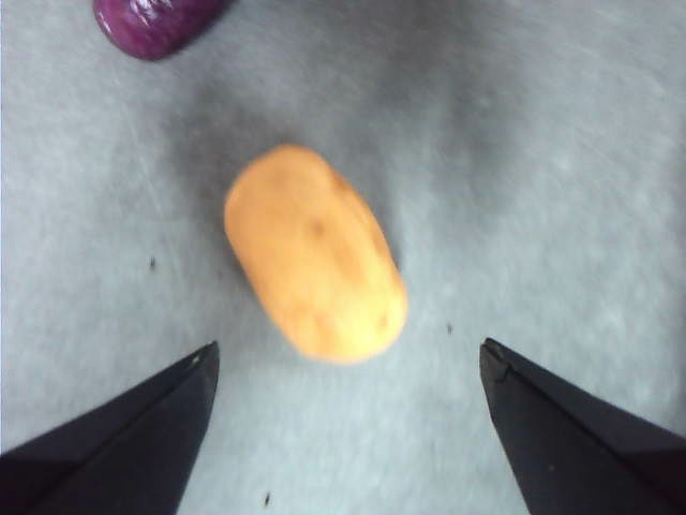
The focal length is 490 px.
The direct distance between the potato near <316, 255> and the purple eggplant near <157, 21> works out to 11.0 cm.
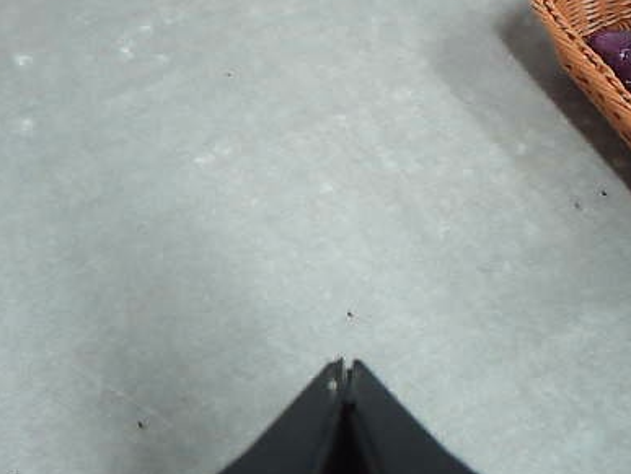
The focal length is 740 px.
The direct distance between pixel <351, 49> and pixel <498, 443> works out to 34.4 cm.
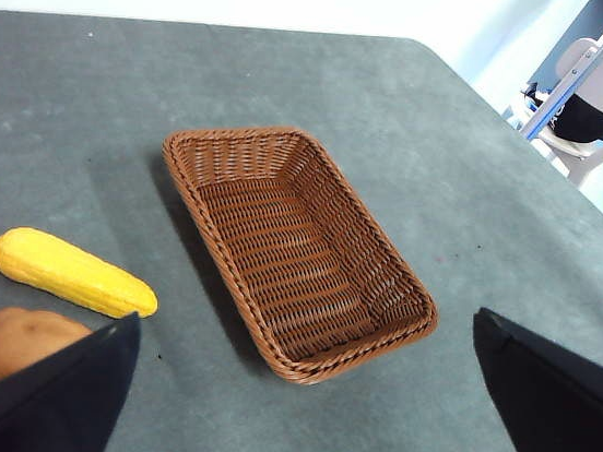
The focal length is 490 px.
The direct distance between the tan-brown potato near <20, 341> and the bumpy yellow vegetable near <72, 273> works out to 7.7 cm.
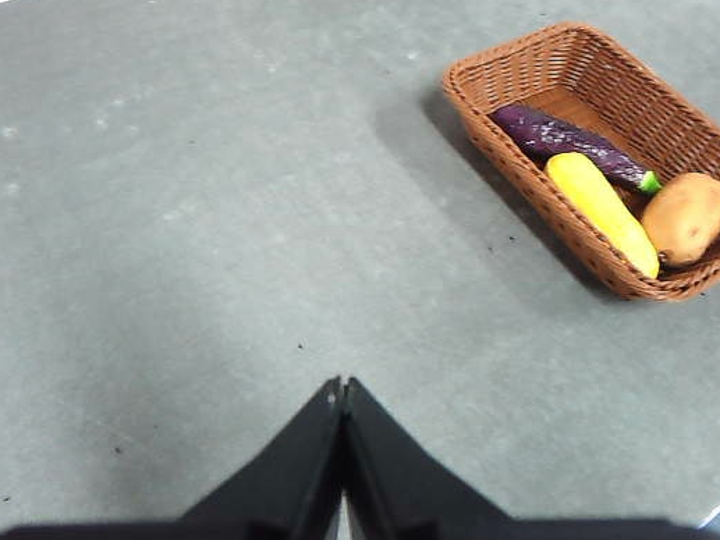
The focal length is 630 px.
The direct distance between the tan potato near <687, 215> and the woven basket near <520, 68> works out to 21.9 cm.
